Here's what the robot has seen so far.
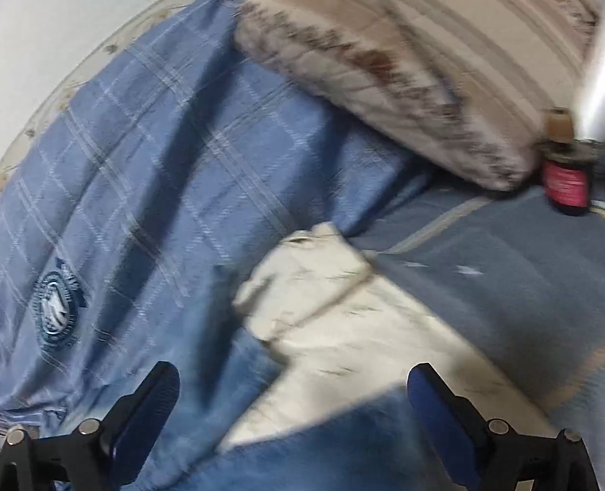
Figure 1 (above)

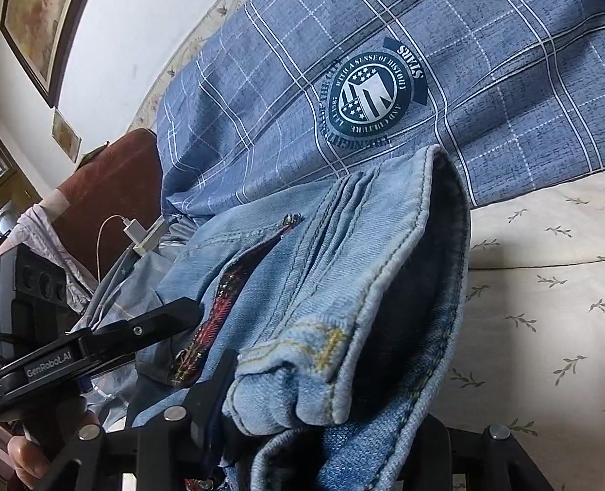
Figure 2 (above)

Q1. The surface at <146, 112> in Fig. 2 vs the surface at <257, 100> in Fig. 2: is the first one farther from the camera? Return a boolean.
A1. True

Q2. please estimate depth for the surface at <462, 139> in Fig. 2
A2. 28.0cm.

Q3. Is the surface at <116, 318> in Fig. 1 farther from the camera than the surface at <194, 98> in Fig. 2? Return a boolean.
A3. False

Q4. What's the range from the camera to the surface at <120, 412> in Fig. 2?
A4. 34.7cm.

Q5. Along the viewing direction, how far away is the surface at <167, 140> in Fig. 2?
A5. 58.4cm.

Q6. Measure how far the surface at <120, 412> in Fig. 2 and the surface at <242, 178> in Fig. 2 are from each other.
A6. 43.8cm.

